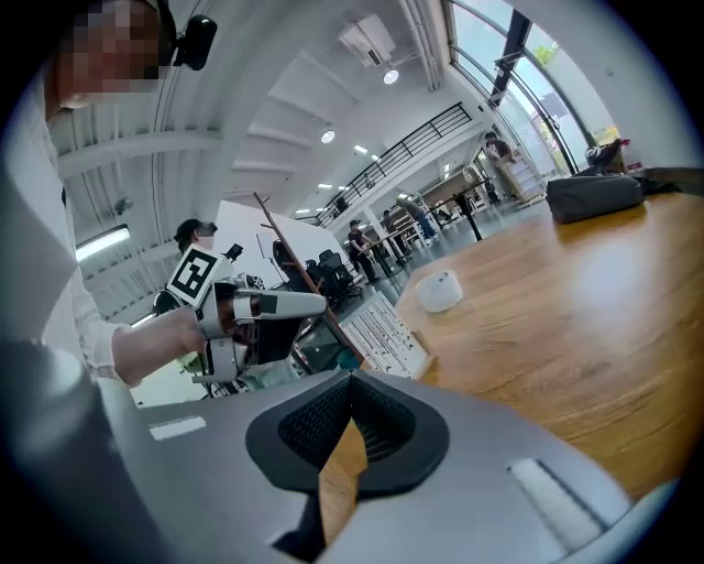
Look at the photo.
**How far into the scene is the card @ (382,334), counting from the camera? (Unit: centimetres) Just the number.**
24.1

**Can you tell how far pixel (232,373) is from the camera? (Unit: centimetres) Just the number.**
14.2

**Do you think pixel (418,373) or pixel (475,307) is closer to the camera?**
pixel (418,373)

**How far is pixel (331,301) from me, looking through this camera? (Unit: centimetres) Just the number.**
306.9

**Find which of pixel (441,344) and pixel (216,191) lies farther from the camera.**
pixel (216,191)

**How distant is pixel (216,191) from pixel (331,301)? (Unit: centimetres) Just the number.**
249.8

